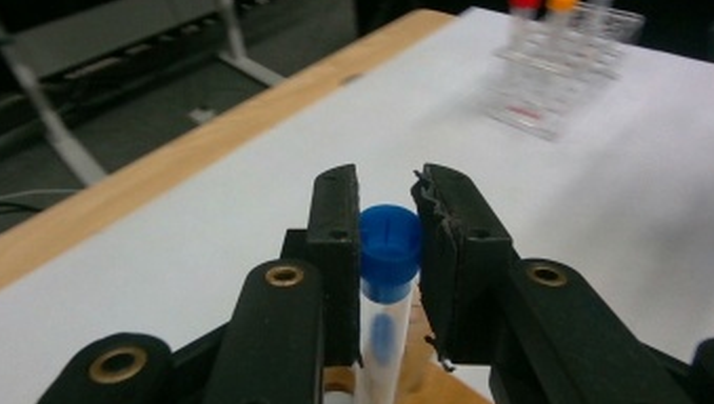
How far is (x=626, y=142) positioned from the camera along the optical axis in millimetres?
440

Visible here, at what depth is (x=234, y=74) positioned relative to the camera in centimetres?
184.8

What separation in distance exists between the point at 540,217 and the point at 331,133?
219 millimetres

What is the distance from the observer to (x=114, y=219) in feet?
1.397

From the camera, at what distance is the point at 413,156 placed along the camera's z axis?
442 mm

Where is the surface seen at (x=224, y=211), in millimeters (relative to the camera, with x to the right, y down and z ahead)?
(-117, 8, 400)

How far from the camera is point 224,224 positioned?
0.389 m

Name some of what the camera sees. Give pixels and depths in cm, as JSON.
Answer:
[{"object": "blue-capped tube", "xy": [386, 285], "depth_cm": 9.3}]

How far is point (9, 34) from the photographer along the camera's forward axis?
1305 mm

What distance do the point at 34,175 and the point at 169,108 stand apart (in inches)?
19.67

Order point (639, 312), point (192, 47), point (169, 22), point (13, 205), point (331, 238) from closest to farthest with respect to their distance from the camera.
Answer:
point (331, 238)
point (639, 312)
point (13, 205)
point (169, 22)
point (192, 47)

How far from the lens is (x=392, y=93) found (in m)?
0.527

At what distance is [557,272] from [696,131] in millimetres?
482

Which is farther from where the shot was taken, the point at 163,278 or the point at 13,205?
the point at 13,205

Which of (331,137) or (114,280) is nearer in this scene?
(114,280)

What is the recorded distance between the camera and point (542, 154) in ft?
1.421

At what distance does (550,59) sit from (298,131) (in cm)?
25.5

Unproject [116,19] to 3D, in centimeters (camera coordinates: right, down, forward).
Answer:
(-82.4, -62.6, 151.7)
